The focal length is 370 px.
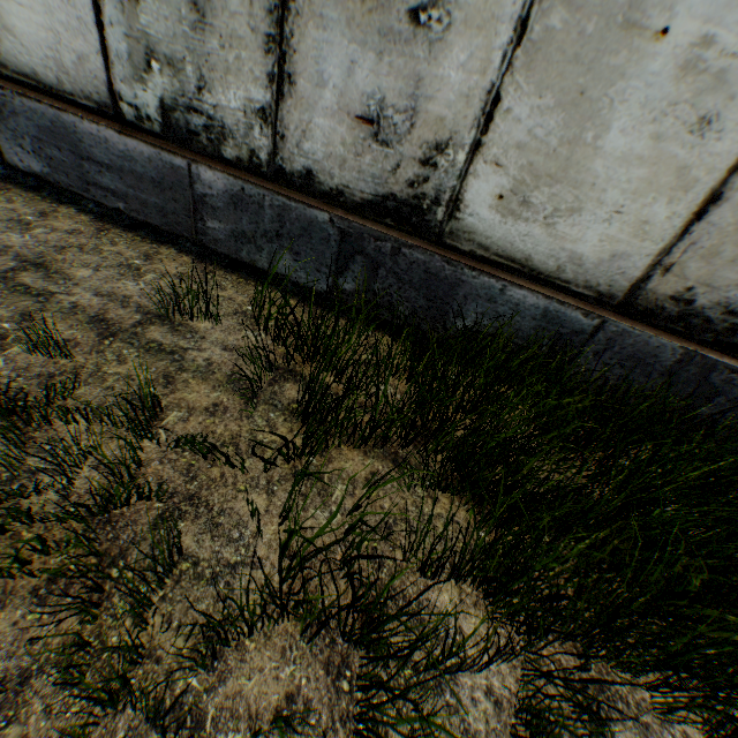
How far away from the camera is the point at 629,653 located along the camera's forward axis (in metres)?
1.56

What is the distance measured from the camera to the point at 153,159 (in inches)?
106

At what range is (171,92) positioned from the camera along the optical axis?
7.94 ft

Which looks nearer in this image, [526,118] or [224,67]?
[526,118]

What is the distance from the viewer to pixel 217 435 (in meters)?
2.02

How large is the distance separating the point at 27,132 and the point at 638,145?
424 centimetres

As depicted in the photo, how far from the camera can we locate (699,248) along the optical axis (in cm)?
204

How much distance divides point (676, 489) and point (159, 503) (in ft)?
9.30

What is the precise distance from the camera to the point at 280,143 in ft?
7.86

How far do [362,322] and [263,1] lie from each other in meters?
1.86

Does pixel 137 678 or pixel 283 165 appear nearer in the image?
pixel 137 678

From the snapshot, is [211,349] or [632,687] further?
[211,349]

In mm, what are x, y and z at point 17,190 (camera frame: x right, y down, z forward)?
(-3102, -1574, 3260)

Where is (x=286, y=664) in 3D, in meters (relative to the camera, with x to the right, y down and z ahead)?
(-0.31, 1.12, 1.40)

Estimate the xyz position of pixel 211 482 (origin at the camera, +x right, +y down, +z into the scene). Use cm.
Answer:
(-78, 56, 182)

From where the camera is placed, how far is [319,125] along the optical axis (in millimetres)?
2260

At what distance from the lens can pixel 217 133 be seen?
248 centimetres

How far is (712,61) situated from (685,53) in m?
0.12

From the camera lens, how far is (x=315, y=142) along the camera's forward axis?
233 cm

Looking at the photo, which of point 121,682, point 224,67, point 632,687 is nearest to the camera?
point 121,682

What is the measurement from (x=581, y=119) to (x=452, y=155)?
25.7 inches

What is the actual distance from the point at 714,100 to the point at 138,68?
3.23m

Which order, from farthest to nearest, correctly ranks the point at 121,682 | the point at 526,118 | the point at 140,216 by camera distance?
the point at 140,216
the point at 526,118
the point at 121,682
